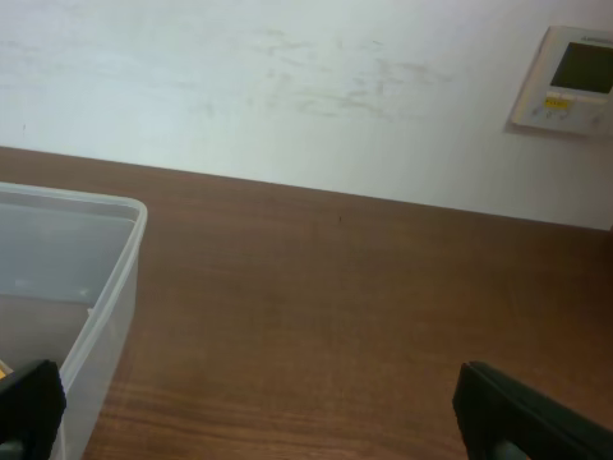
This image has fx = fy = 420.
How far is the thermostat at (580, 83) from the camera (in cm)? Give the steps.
True span ≈ 12.8 cm
Opposite edges: (573, 132), (588, 29)
Span in pixels = √((588 − 573)² + (132 − 29)²) = 104 px
Depth = focal length × true span ÷ span in pixels = 420 × 12.8 ÷ 104 = 51.7 cm
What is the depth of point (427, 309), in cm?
41.3
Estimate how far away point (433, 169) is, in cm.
60.6
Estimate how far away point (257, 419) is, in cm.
28.2
